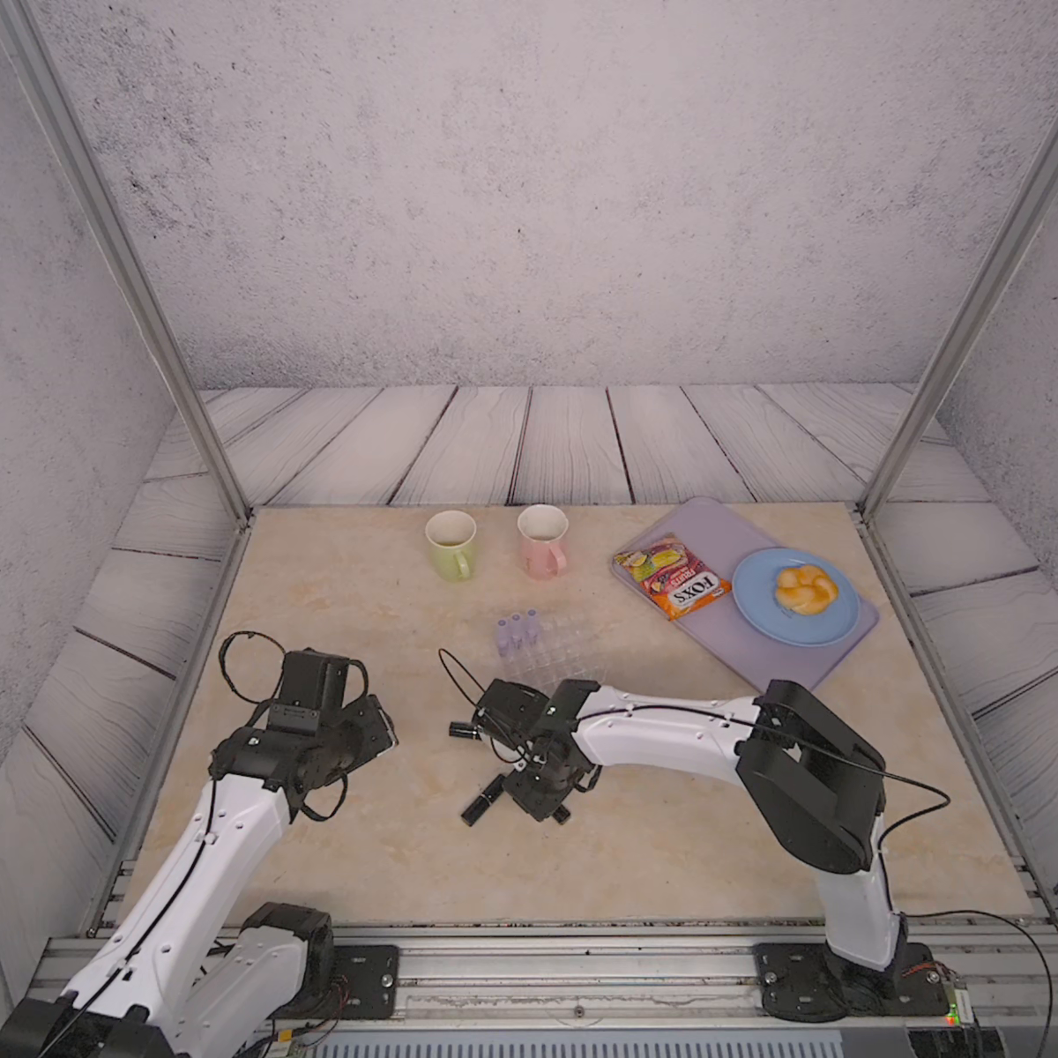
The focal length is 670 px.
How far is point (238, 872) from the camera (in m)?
0.50
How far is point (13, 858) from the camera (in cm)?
71.5
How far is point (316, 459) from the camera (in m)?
1.19
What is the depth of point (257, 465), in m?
1.20
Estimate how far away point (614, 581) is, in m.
1.12
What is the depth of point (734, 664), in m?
1.02
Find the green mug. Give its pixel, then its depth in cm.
(450, 533), 108.3 cm
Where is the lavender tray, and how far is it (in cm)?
(725, 539), 118.7 cm
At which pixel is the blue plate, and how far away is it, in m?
(753, 590), 1.088 m
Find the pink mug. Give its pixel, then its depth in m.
(542, 528), 1.080 m
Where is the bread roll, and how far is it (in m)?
(806, 591), 1.065 m
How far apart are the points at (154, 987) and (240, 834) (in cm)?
11.0
